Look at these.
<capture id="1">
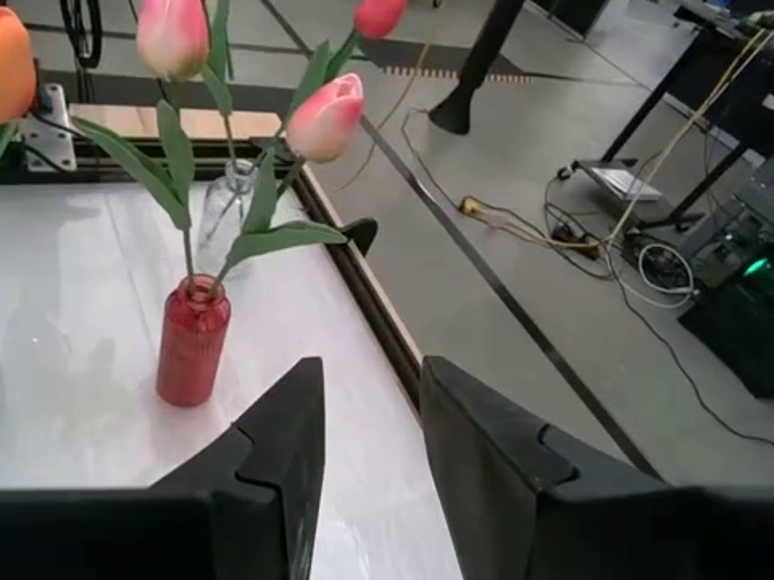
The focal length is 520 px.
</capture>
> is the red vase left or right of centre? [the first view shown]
left
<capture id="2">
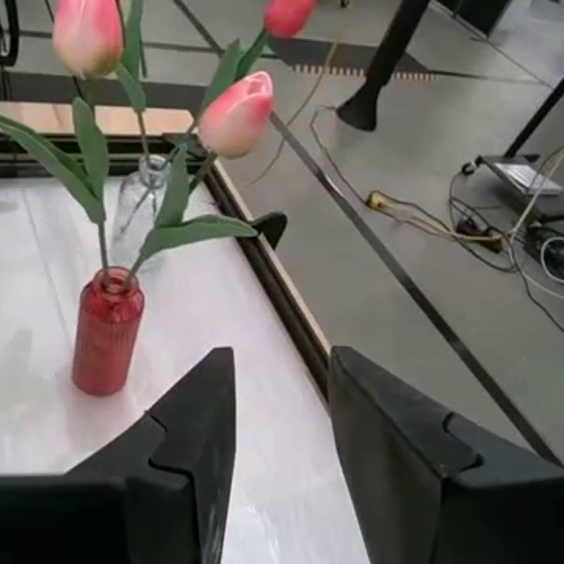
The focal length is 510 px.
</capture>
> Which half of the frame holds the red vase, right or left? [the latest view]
left
